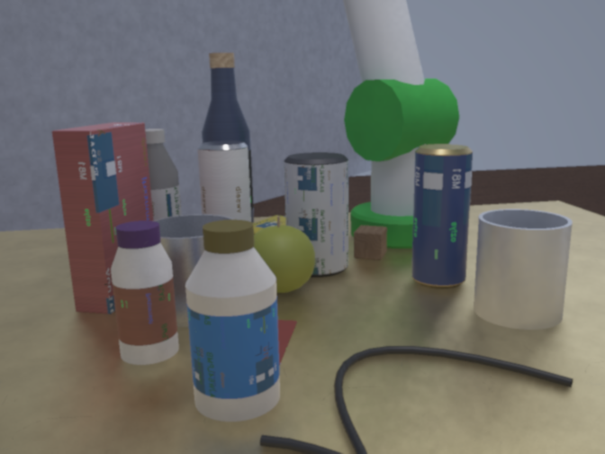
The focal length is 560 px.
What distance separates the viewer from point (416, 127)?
637 mm

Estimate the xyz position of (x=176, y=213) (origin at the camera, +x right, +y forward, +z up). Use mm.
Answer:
(-137, 610, 15)

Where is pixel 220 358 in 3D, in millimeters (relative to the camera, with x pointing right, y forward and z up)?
(-48, 324, -76)

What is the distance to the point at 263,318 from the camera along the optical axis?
0.327 meters

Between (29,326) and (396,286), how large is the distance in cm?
33.2

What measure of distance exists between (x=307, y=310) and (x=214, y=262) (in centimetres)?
18.9

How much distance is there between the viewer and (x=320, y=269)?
1.871ft

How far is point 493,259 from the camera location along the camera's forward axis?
0.447 meters

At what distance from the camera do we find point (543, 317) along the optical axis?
0.443 m

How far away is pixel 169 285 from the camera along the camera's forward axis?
1.333 ft

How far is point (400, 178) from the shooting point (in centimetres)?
66.9

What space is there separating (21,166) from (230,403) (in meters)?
2.691

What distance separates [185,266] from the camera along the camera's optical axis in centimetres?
45.3

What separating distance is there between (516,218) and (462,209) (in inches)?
1.91

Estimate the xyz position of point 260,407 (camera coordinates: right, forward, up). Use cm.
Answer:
(-2.5, 33.8, -10.9)

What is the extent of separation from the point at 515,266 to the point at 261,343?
0.729 feet

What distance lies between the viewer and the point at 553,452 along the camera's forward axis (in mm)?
298

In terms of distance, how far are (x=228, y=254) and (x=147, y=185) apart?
262 mm
